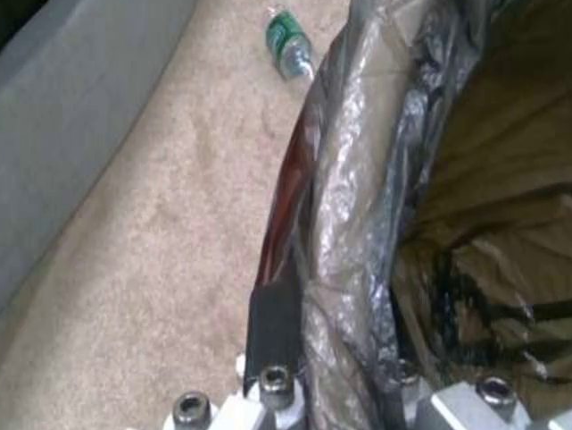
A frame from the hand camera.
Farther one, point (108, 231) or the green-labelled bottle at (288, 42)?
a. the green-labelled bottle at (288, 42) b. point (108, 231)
a
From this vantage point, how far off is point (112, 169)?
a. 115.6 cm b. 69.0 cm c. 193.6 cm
b
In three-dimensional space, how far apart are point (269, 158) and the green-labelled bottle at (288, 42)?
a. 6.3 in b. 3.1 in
a
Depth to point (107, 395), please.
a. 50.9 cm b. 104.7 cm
a
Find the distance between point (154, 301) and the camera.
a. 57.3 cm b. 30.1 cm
a
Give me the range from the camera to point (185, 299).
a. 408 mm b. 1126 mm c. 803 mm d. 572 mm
d
